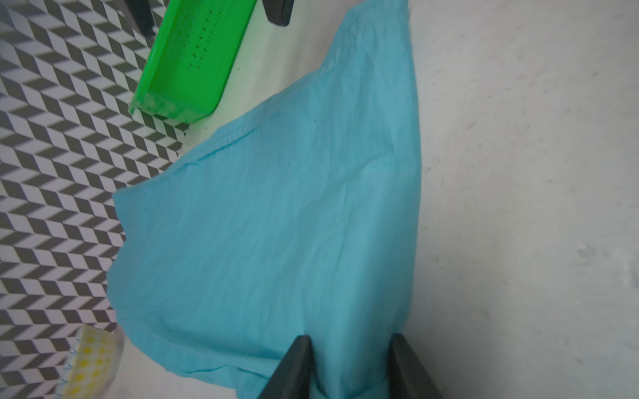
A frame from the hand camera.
Does point (x=379, y=316) or point (x=173, y=49) sit farther from the camera? From the camera's viewpoint, the farther of point (x=379, y=316) and point (x=173, y=49) is point (x=173, y=49).
i need the depth for point (x=471, y=40) Measured from the camera, point (x=471, y=40) is 10.5 centimeters away.
Guess how far point (x=97, y=198) is from the lens. Measured from the camera, point (x=97, y=198) is 44.9 centimeters away.
I want to know how far point (x=471, y=40) is from point (x=467, y=220). distance from point (x=471, y=40) to point (x=467, y=220) is roughly 8.2 centimeters
How far is point (x=422, y=281) to point (x=379, y=316)? Taking depth into account, point (x=422, y=281) and point (x=379, y=316) are 2.2 centimeters apart.
